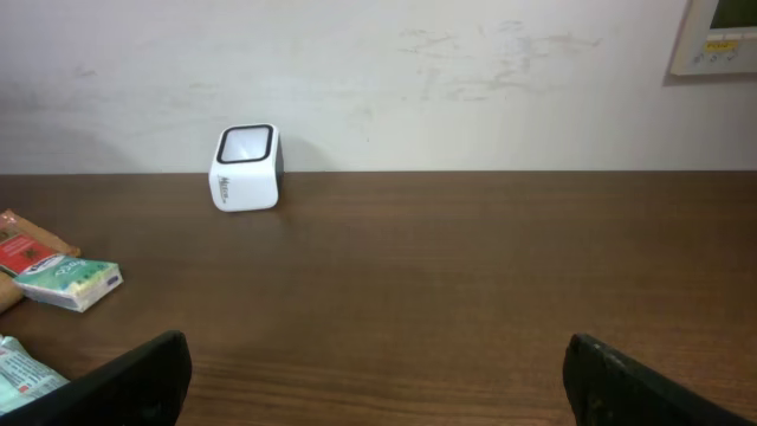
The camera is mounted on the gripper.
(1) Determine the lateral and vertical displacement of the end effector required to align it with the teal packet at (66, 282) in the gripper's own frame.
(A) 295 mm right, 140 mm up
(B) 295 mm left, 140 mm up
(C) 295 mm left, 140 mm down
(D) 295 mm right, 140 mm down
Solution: C
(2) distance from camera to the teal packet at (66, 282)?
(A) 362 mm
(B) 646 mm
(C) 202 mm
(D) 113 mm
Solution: A
